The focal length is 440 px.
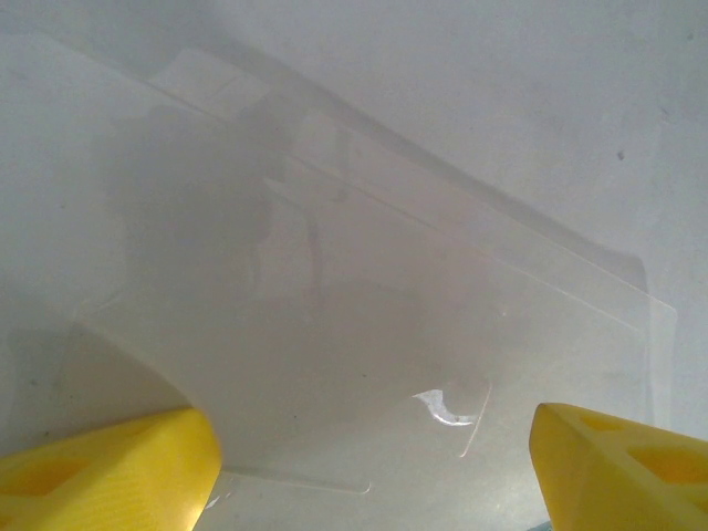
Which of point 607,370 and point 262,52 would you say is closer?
point 262,52

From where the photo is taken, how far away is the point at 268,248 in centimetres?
8.5

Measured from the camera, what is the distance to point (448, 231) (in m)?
0.098

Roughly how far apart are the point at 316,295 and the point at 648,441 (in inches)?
2.51

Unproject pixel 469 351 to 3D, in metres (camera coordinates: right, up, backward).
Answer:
(0.028, -0.021, -0.105)

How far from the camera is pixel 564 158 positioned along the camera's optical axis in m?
0.105

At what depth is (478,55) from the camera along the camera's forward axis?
0.093 meters

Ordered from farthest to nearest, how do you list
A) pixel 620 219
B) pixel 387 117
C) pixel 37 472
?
pixel 620 219 > pixel 387 117 > pixel 37 472

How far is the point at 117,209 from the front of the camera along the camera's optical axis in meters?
0.075

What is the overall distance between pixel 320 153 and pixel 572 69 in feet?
0.215

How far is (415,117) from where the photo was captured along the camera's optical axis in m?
0.090

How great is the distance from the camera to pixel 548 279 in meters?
0.110

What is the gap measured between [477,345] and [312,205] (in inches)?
2.09

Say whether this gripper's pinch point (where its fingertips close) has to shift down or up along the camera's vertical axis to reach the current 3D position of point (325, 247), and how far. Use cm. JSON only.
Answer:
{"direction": "up", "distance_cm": 3.8}

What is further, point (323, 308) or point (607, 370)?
point (607, 370)

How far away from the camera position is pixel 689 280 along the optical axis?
0.127 meters

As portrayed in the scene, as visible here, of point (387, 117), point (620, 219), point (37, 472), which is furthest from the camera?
point (620, 219)

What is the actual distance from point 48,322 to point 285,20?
2.68 inches

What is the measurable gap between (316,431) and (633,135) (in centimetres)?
10.8

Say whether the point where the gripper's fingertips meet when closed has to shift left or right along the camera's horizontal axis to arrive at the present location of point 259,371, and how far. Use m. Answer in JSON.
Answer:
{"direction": "left", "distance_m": 0.021}

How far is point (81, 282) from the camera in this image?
0.246ft

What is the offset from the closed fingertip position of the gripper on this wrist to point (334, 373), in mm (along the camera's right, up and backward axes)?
(-6, 11, 0)

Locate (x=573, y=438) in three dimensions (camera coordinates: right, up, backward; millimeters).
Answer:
(39, -31, -77)

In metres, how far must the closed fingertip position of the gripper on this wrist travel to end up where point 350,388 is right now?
0.008

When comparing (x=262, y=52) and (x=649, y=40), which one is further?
(x=649, y=40)

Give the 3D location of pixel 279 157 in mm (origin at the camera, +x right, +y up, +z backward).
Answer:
(-14, 20, -83)

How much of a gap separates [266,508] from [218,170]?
0.236ft
